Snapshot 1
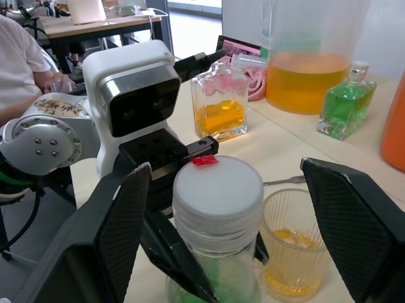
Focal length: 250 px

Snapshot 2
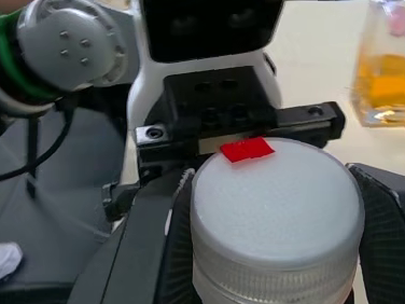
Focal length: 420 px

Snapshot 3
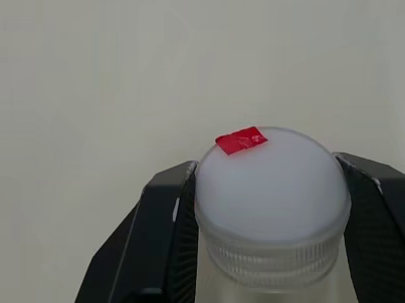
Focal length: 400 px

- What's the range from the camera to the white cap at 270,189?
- 81 mm.
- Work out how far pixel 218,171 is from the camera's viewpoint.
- 86 mm.
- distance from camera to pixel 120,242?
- 67 mm.
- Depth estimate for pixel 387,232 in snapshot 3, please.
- 65 mm.
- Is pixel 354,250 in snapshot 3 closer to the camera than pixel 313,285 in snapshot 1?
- Yes.
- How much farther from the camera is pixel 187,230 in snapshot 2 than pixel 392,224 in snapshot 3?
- 23 mm.
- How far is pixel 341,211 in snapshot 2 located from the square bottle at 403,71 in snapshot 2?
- 350 mm.
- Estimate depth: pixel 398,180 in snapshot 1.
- 371 mm.
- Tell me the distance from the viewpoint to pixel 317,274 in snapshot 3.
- 83 mm.
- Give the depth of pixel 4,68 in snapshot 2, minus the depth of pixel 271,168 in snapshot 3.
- 165 mm.
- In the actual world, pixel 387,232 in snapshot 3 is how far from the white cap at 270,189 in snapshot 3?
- 24 mm.
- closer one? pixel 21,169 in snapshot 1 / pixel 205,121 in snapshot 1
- Pixel 21,169 in snapshot 1.
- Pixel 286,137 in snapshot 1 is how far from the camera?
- 479 mm.
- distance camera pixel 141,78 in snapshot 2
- 152 mm.
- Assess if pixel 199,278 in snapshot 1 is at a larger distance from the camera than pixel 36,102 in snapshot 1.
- No.
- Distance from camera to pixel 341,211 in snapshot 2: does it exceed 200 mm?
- No.
